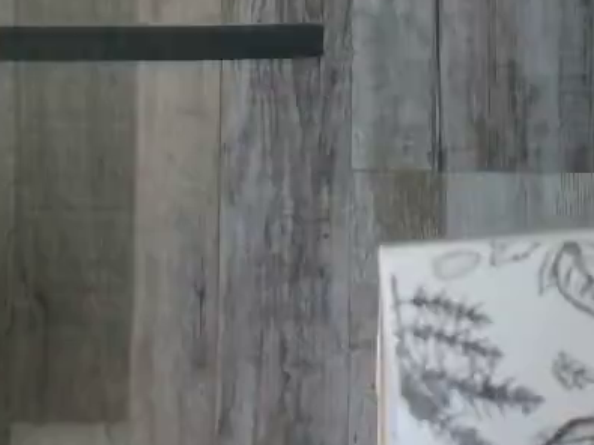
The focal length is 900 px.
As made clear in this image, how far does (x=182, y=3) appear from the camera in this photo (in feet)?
1.654

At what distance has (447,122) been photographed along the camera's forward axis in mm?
492

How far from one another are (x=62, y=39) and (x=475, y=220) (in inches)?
9.73

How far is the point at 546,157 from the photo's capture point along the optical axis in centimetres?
48.8

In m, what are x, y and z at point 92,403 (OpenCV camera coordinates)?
(-0.110, 0.098, 0.509)

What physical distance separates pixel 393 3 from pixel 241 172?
4.91 inches

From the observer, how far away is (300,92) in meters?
0.498

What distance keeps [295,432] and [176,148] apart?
0.553ft

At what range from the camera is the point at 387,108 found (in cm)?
49.4

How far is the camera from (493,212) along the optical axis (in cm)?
49.0

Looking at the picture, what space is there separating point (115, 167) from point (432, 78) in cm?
18.1

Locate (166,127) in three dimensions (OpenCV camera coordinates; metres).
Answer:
(-0.071, -0.052, 0.506)

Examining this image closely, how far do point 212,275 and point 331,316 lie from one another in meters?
0.069

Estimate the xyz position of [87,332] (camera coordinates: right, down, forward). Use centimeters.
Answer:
(-11.3, 6.0, 50.9)

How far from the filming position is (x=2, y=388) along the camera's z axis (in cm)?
51.3

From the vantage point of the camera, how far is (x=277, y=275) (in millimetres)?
500

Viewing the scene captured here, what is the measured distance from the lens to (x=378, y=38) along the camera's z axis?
494 millimetres

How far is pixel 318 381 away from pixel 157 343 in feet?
0.296
